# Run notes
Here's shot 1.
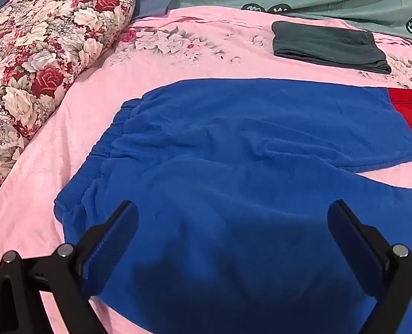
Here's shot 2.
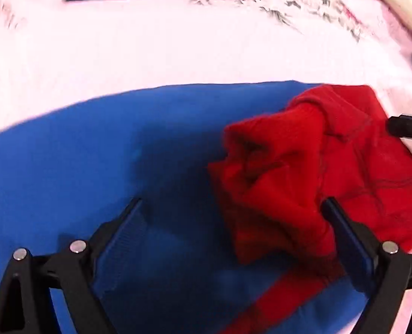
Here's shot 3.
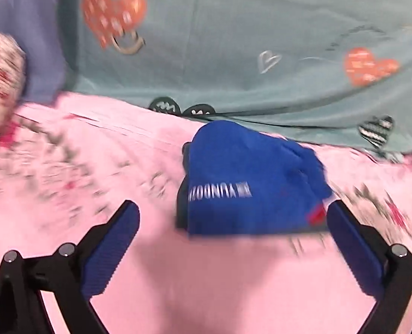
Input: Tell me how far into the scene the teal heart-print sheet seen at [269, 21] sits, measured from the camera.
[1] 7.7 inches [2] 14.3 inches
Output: [2] 14.3 inches
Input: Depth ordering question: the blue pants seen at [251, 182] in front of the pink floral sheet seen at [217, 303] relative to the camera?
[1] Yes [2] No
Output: [2] No
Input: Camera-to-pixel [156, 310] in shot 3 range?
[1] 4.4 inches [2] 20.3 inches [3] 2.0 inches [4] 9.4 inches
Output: [4] 9.4 inches
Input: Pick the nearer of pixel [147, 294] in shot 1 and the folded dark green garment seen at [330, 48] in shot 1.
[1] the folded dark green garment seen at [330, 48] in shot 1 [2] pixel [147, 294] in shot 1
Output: [2] pixel [147, 294] in shot 1
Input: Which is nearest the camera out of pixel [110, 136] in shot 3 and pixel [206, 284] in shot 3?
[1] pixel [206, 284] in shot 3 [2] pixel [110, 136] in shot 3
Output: [1] pixel [206, 284] in shot 3
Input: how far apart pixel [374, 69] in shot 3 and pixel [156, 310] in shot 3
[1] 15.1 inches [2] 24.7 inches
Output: [2] 24.7 inches
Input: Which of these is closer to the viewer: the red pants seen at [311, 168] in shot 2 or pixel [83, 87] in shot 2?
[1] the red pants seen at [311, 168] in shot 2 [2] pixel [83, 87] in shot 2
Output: [1] the red pants seen at [311, 168] in shot 2
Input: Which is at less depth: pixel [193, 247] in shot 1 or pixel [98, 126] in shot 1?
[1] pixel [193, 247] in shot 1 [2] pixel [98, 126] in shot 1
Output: [1] pixel [193, 247] in shot 1
